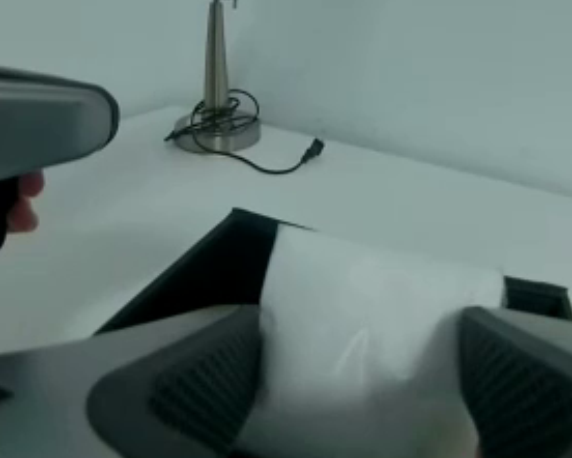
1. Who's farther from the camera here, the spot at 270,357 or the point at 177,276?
point at 177,276
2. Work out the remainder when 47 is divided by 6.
The remainder is 5, since 6 times 7 is 42.
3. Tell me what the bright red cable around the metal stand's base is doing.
The cable is black, not red; it's loosely coiled there.
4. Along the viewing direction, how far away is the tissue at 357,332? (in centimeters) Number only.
9.6
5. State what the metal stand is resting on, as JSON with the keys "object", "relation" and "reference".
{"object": "metal stand", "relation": "on", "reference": "white surface"}
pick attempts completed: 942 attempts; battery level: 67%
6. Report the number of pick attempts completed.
942 attempts
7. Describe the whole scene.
Two dark, ridged gripper fingers are on either side of a soft-looking white item, with a black object partly visible behind it. Further back on a white surface stands a metal pole with a round base and a black cable coiled around it. At the left edge, fingertips show beneath a grey device, and the walls behind are plain and pale.
